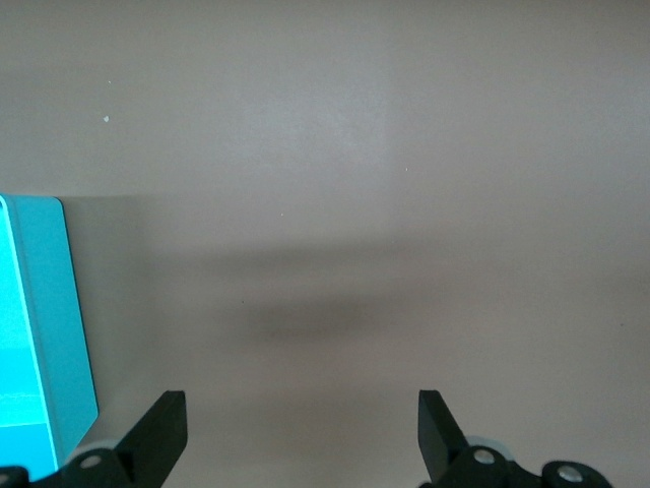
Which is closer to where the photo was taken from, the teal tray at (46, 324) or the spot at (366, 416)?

the teal tray at (46, 324)

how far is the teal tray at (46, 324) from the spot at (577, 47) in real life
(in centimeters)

69.5 centimeters

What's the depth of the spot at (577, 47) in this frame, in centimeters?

47.3 centimeters

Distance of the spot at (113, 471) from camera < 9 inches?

yep

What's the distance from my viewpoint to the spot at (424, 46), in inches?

18.3 inches

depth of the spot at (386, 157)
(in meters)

0.487 meters

